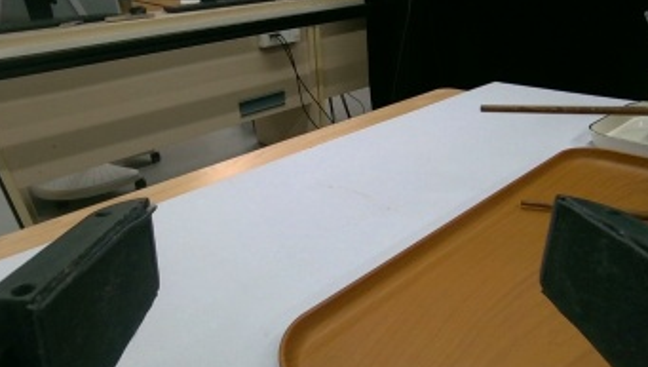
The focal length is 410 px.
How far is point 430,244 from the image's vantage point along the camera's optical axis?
0.294 meters

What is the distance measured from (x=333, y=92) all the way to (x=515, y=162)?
4.529 ft

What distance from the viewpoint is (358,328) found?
0.234 metres

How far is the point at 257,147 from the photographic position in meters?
2.171

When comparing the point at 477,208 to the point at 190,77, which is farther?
the point at 190,77

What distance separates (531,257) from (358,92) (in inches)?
67.63

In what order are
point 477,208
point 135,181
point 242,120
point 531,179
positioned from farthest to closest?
point 135,181
point 242,120
point 531,179
point 477,208

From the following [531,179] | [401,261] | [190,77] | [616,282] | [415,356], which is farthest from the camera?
[190,77]

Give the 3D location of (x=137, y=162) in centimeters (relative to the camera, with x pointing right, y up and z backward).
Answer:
(-96.3, 10.8, -207.7)

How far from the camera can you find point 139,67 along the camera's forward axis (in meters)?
1.263

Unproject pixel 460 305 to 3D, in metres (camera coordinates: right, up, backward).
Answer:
(0.081, -0.072, -0.246)

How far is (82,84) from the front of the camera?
1183mm

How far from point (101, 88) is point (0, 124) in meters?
0.283

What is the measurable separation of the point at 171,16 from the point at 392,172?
113.1 cm

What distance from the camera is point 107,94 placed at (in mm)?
1233

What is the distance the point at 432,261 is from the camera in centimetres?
28.5

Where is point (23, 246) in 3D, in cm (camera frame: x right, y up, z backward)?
(-28.2, -5.9, -36.9)

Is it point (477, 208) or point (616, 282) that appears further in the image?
point (477, 208)

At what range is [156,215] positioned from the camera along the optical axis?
1.241ft

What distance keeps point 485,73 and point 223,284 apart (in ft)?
4.083

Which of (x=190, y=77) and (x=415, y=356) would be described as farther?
(x=190, y=77)

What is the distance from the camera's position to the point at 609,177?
0.374 m

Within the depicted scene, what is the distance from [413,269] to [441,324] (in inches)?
1.96
